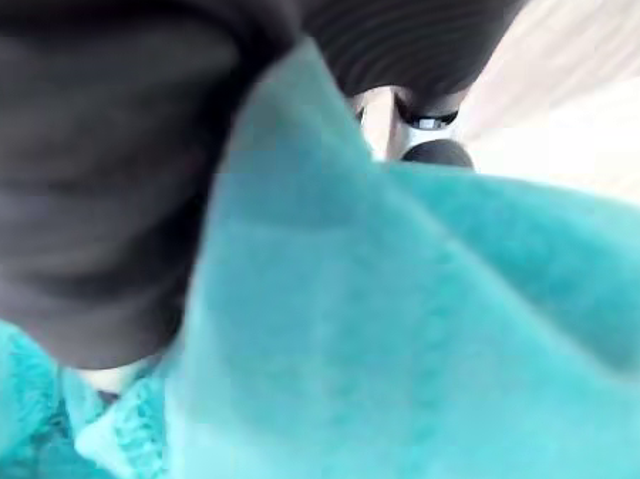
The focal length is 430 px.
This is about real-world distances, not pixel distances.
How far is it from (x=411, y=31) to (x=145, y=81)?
0.048m

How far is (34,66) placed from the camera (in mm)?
39

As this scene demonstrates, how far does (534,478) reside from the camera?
2.04 inches

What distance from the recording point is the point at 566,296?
0.058 m

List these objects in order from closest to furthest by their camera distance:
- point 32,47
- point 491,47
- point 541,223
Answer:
1. point 32,47
2. point 541,223
3. point 491,47

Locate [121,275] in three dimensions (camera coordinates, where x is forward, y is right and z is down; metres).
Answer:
(0.056, -0.026, 0.005)

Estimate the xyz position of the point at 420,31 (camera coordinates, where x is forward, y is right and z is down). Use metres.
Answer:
(0.074, 0.017, -0.035)

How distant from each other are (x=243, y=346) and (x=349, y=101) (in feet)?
0.152

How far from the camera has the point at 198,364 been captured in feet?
0.194

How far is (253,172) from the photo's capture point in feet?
0.191

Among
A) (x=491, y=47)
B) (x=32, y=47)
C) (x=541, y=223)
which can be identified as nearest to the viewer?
(x=32, y=47)

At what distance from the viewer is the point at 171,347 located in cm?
6.7

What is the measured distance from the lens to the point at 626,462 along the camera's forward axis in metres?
0.049

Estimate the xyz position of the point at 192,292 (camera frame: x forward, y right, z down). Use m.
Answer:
(0.061, -0.018, 0.008)

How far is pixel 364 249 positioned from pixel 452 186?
1.6 centimetres

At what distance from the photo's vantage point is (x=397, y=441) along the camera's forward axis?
56 millimetres

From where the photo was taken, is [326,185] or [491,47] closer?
[326,185]

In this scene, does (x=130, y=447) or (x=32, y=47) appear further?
(x=130, y=447)

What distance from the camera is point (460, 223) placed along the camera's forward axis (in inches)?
2.37

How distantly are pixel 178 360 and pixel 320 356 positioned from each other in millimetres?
22

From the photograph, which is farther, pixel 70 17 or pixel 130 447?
pixel 130 447

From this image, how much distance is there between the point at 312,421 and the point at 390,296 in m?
0.021
